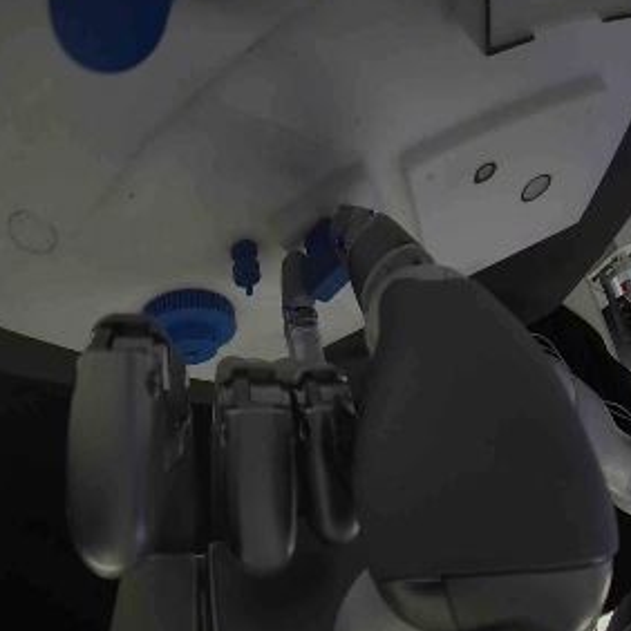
Seen from the camera, point (186, 307) lies at a depth of 16.6 centimetres.
Checking point (99, 213) against point (236, 23), the farther from the camera turns out to be point (99, 213).
From the camera's viewpoint, the farther of point (388, 72) and point (479, 193) is point (479, 193).
